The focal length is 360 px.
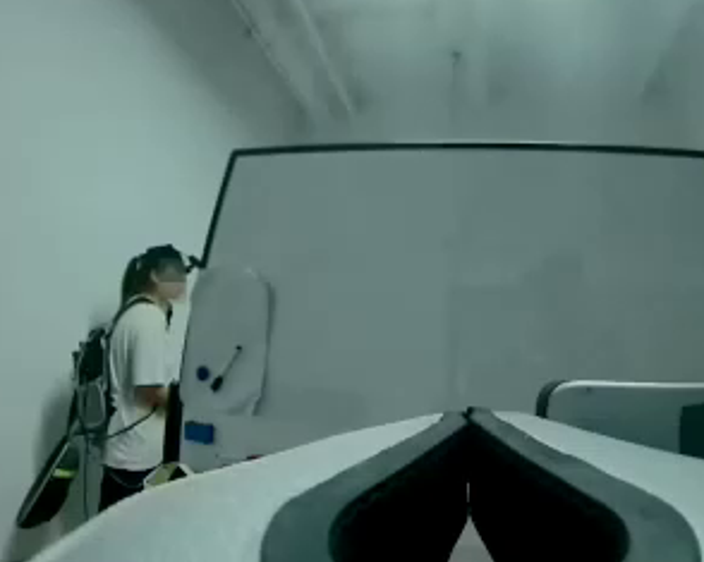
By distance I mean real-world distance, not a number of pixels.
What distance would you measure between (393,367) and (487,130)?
2.987m

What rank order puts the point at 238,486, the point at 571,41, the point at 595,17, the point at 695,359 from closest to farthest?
the point at 238,486 → the point at 695,359 → the point at 595,17 → the point at 571,41

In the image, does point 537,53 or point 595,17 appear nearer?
point 595,17

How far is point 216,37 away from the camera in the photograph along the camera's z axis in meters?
2.267

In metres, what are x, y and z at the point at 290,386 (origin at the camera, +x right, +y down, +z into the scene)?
(-0.123, 0.206, 0.729)

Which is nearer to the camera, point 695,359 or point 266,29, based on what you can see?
point 695,359

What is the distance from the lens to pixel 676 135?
2.371 m

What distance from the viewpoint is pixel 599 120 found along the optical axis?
2.604 meters

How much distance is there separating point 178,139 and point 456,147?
6.803 feet

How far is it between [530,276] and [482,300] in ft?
0.340

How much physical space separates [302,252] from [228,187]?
11.31 inches

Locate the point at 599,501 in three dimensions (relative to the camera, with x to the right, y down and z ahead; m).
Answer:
(0.046, 0.046, 0.056)

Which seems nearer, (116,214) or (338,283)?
(338,283)

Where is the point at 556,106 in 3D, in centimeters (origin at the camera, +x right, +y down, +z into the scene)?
(181.7, -160.8, 270.0)

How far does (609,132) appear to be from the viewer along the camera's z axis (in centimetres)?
257.5

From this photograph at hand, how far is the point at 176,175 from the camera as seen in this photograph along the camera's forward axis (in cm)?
224.0

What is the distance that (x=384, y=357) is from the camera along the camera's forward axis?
68.1 centimetres

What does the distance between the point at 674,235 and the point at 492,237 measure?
387 mm

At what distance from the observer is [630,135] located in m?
2.500

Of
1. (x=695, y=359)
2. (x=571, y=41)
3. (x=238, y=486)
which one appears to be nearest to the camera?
(x=238, y=486)

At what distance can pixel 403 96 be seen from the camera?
10.153 feet

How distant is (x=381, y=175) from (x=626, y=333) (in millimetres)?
596

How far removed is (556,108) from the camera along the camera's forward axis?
8.994 ft
